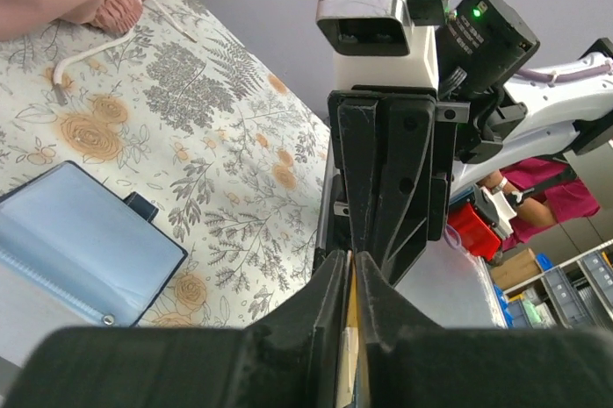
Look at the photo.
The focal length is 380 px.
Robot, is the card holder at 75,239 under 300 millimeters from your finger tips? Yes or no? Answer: Yes.
